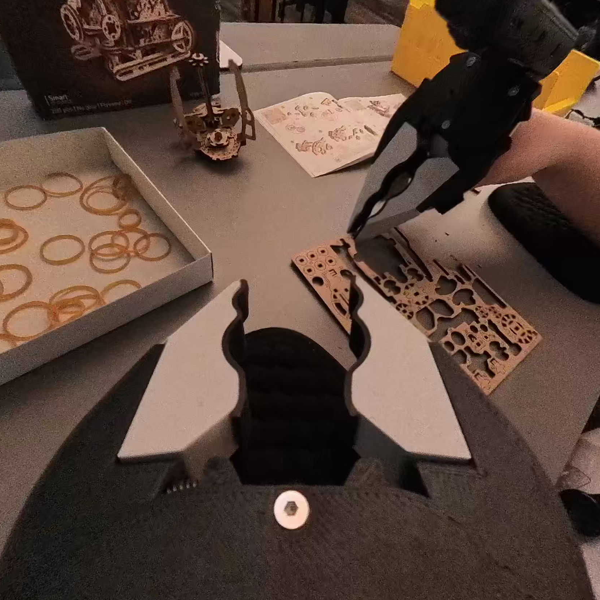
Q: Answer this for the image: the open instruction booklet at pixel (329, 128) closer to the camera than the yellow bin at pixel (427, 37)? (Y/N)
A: Y
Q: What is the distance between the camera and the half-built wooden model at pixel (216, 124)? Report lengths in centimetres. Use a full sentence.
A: The half-built wooden model at pixel (216, 124) is at a depth of 31.9 centimetres.
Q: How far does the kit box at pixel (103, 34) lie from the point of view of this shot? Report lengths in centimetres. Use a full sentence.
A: The range from the camera to the kit box at pixel (103, 34) is 27.7 centimetres.
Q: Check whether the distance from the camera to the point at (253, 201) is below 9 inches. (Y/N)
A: N
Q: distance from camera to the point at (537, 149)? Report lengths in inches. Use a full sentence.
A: From where the picture was taken, the point at (537, 149) is about 9.8 inches away.
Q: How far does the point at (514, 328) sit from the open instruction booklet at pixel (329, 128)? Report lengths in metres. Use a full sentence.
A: The distance from the open instruction booklet at pixel (329, 128) to the point at (514, 328) is 0.317 metres.
